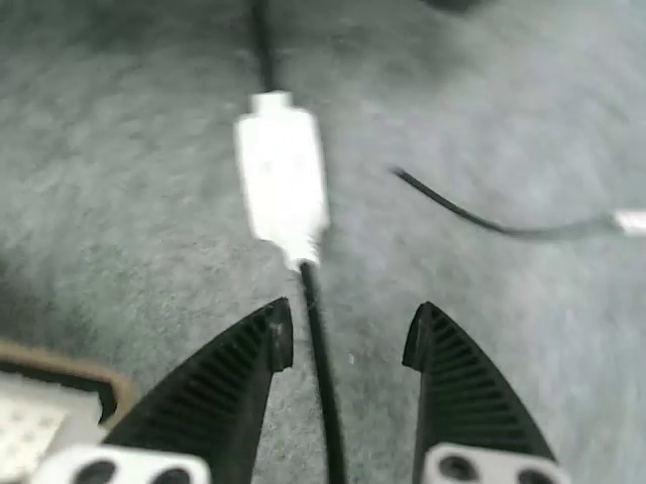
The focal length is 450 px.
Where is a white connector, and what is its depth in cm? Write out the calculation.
Position in the image: (277, 136)
Edge pixels: (243, 187), (323, 174)
Span in the image = sqrt((323 - 243)^2 + (187 - 174)^2) = 81 px
Physical span: about 3.2 cm
Distance = focal length * physical span / span in the image = 450 * 3.2 / 81 = 17.8 cm
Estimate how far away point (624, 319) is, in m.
0.264
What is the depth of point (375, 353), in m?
0.233
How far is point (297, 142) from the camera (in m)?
0.178
